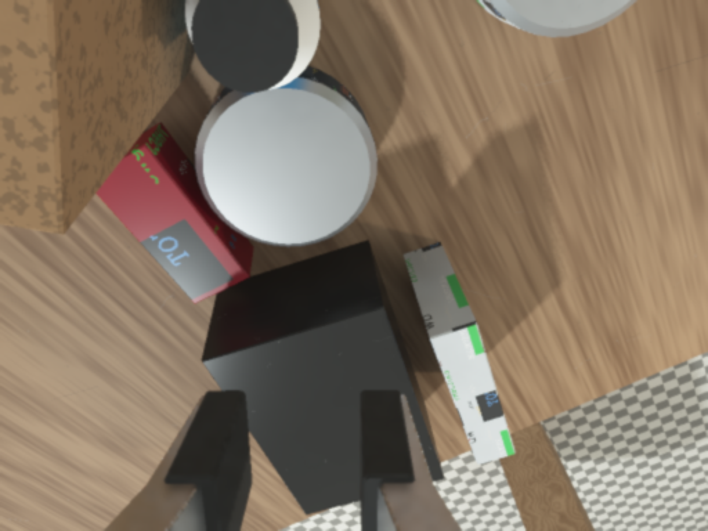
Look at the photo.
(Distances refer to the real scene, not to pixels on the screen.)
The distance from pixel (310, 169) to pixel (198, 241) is 0.069 m.
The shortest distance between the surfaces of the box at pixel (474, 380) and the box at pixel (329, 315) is 0.017 m.
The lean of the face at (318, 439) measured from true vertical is 90 degrees.
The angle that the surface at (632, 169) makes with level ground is 0 degrees.
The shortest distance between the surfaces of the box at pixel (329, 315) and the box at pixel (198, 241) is 0.013 m.
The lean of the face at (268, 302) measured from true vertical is 0 degrees.
